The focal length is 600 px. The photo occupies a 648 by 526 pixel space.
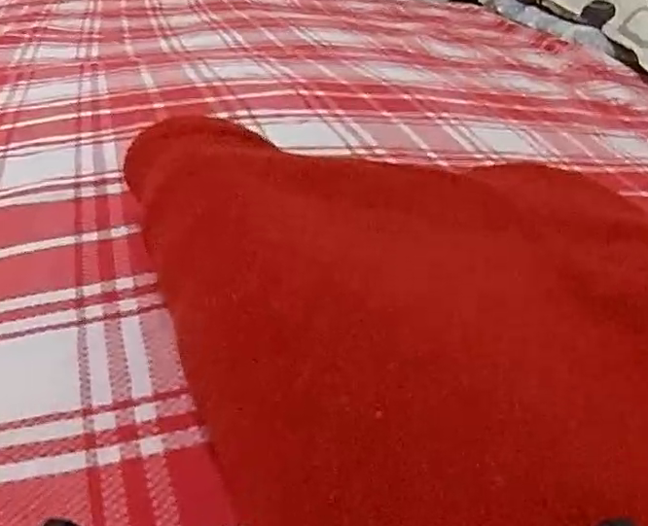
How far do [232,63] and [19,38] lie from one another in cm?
26.5

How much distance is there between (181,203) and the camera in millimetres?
225

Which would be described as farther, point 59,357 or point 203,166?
point 203,166

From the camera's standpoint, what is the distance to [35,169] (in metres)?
0.279

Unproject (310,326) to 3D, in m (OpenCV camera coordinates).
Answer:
(-0.004, 0.018, 0.166)

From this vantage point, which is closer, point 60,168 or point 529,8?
point 60,168

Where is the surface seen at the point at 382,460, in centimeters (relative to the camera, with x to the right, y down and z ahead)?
(1.4, 4.6, 13.3)

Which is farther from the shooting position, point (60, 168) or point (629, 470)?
point (60, 168)

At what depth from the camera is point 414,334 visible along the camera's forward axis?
0.529ft

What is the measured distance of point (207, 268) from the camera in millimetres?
194

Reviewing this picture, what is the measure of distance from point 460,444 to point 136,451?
8.6cm

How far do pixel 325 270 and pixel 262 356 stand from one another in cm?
3.5

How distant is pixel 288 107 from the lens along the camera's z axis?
38.2 cm

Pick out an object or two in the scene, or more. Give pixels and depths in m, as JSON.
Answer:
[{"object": "red knitted garment", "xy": [477, 409], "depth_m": 0.142}, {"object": "patterned pillow", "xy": [625, 19], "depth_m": 0.770}]

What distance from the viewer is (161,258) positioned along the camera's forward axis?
0.213m

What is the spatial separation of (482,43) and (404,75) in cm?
28.0

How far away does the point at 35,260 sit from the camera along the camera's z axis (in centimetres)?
21.5

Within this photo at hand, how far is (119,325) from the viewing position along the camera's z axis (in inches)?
7.52
